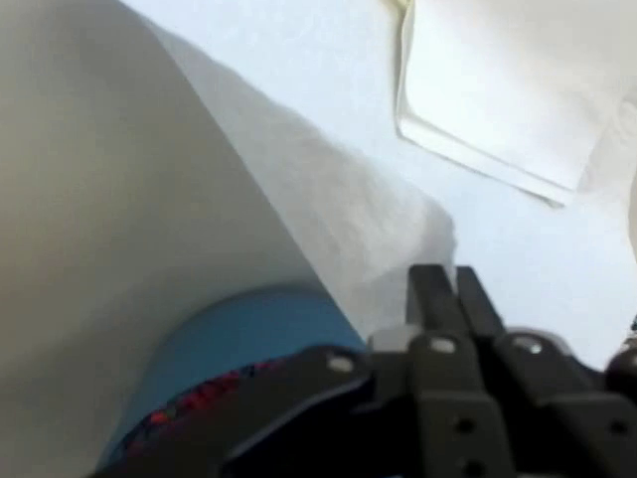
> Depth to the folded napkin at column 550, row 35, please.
about 275 millimeters
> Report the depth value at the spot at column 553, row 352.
about 127 millimeters
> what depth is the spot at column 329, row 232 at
about 167 millimeters
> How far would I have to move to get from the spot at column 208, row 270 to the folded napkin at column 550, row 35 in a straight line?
about 176 millimeters
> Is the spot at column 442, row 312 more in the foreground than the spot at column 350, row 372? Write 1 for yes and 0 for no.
0
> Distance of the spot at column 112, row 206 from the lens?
about 300 millimeters
